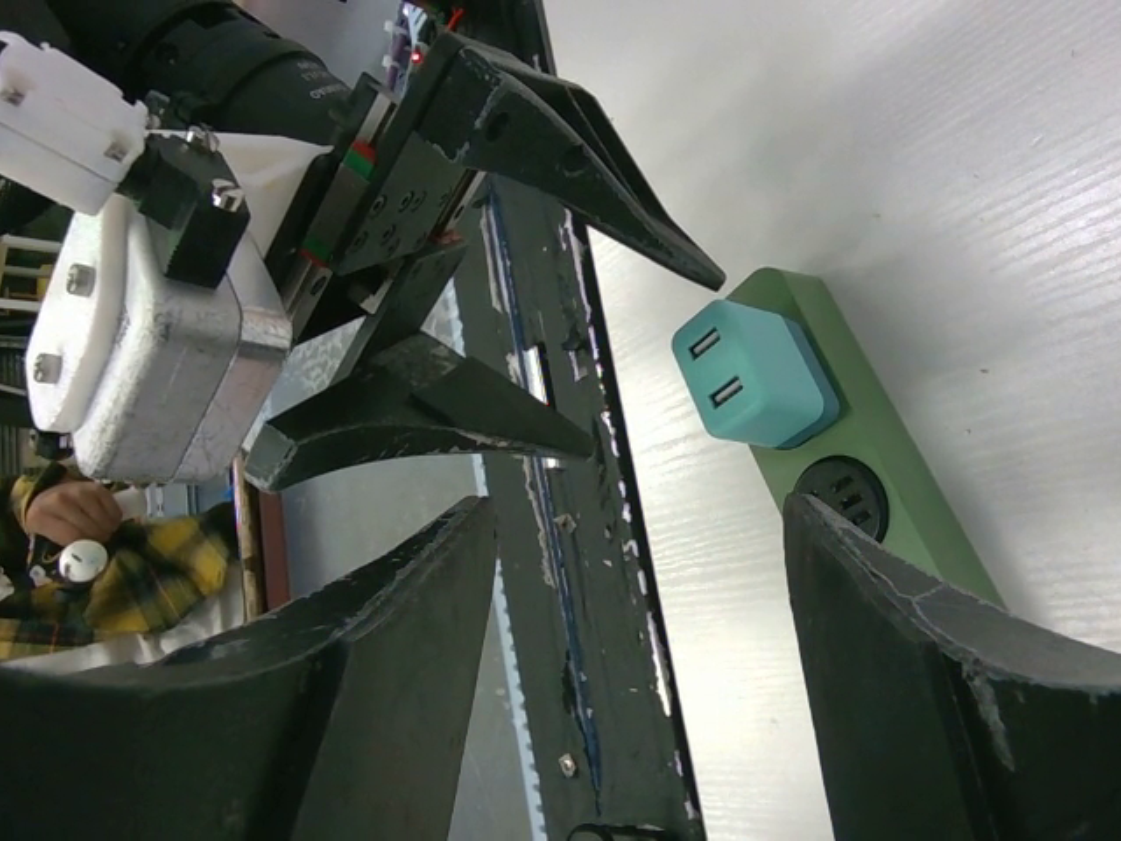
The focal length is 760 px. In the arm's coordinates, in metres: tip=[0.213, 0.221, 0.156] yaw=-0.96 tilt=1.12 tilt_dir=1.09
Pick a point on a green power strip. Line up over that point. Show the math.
Green power strip: pixel (867, 437)
Going straight down, the gripper lands at: (942, 484)
Error right in the picture: about -0.015 m
Error up in the picture: about 0.017 m
Picture right, in the arm's axes = (cos(yaw), sin(yaw)) = (cos(-0.96), sin(-0.96)) = (0.574, -0.819)
Picture up, in the arm's axes = (-sin(yaw), cos(yaw)) = (0.819, 0.574)
Move = error right * picture right + error up * picture up = -0.015 * (0.574, -0.819) + 0.017 * (0.819, 0.574) = (0.005, 0.022) m
Target = tip + move = (0.213, 0.221) + (0.005, 0.022) = (0.218, 0.243) m
Distance to move = sqrt(0.005^2 + 0.022^2) = 0.023 m
Lined up already (within 0.02 m)? 0.023 >= 0.02, so no
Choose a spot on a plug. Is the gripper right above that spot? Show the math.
Plug: pixel (759, 384)
Going straight down, the gripper lands at: (942, 484)
Error right in the picture: about -0.024 m
Error up in the picture: about 0.032 m
Picture right, in the arm's axes = (cos(yaw), sin(yaw)) = (cos(-0.96), sin(-0.96)) = (0.574, -0.819)
Picture up, in the arm's axes = (-sin(yaw), cos(yaw)) = (0.819, 0.574)
Move = error right * picture right + error up * picture up = -0.024 * (0.574, -0.819) + 0.032 * (0.819, 0.574) = (0.012, 0.038) m
Target = tip + move = (0.213, 0.221) + (0.012, 0.038) = (0.225, 0.259) m
Distance to move = sqrt(0.012^2 + 0.038^2) = 0.040 m
Lined up (within 0.02 m)? 0.040 >= 0.02, so no
